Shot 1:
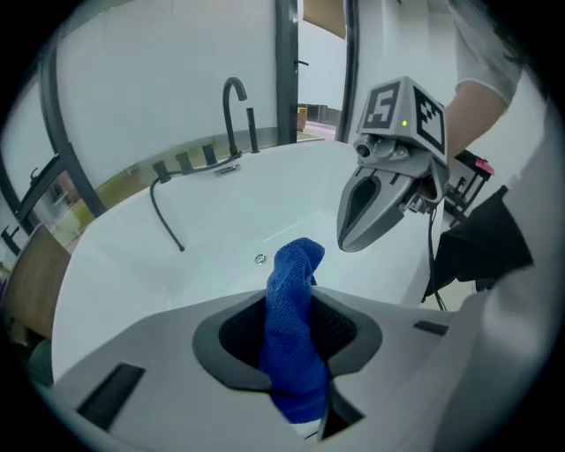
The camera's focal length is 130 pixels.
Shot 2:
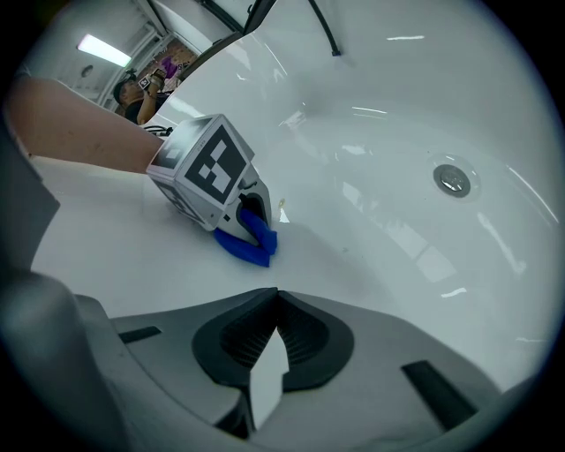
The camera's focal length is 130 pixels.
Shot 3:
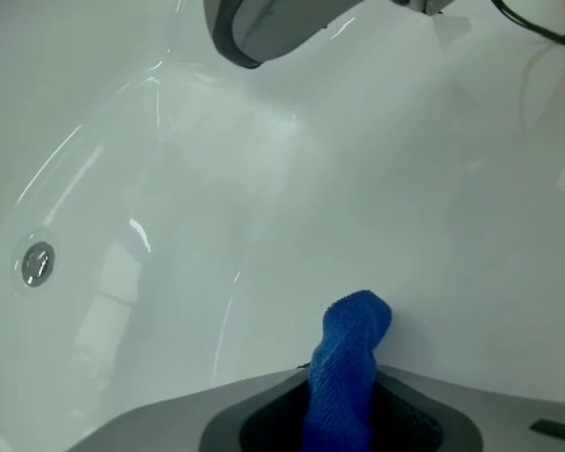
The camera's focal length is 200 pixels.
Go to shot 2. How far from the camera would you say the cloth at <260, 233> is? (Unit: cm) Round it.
I'd say 21 centimeters.

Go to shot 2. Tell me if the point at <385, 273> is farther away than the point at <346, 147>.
No.

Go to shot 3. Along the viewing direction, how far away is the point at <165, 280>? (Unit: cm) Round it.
Its depth is about 27 centimeters.

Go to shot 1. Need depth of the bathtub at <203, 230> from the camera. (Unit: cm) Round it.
Maybe 52 centimeters.

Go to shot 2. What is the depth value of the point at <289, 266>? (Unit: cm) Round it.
About 20 centimeters from the camera.

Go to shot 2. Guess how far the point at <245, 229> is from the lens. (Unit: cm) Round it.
Roughly 19 centimeters.

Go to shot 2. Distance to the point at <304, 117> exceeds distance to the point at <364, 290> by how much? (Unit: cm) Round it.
26 centimeters behind.

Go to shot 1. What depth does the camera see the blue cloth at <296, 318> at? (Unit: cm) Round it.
That's 7 centimeters.

